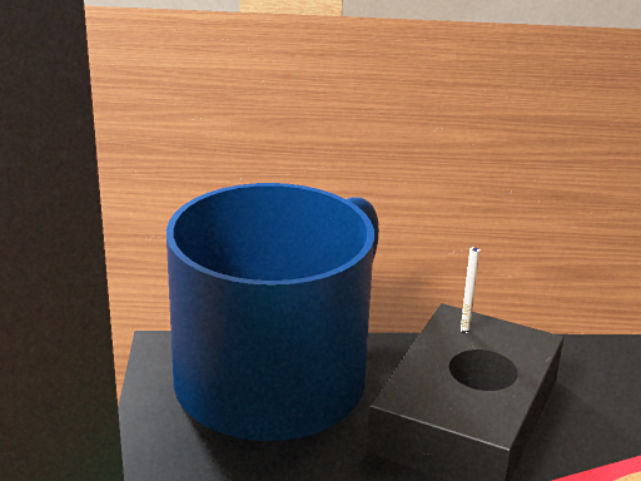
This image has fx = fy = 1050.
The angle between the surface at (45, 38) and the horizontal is 90 degrees.
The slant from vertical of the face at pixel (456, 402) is 90 degrees.
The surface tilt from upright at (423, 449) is 0 degrees.
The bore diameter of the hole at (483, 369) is 30 millimetres.
